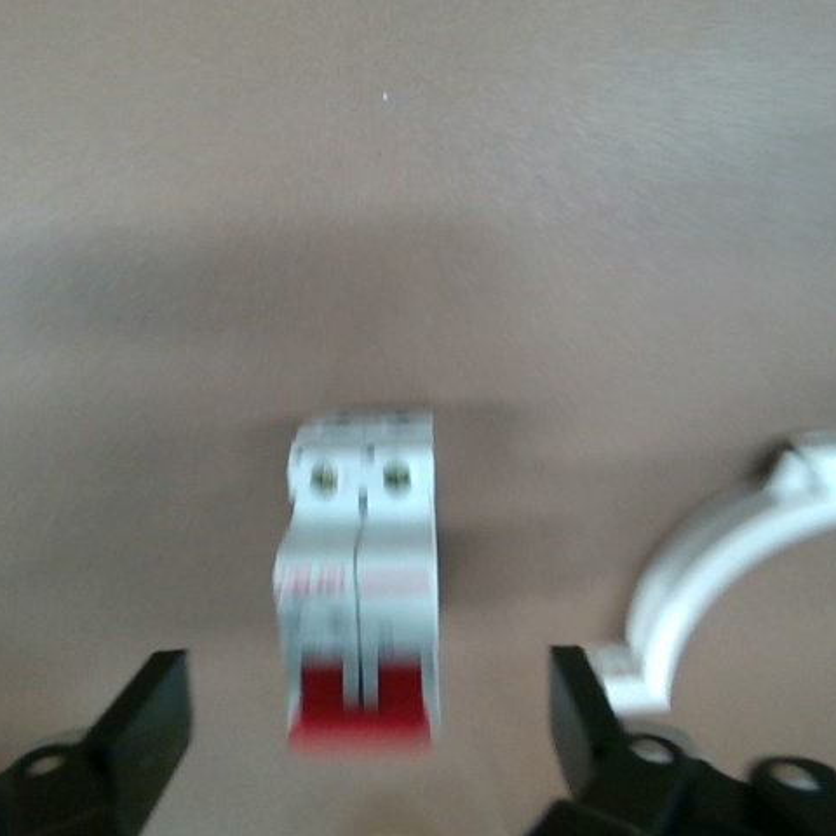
<question>Would moving the gripper 0.018 metres in its pointing direction leave it still before the white curved bracket seen at (x=758, y=540)? (yes/no)</question>
<answer>yes</answer>
<question>Left or right: which way must the jaws travel to line up with the white curved bracket seen at (x=758, y=540)?</question>
<answer>Should be right.</answer>
<question>If the end effector wanted to touch the breaker seen at (x=359, y=577), how should it shift along each of its own axes?</question>
<answer>To get to the breaker seen at (x=359, y=577): 0.001 metres left, 0.027 metres up and 0.014 metres back.</answer>
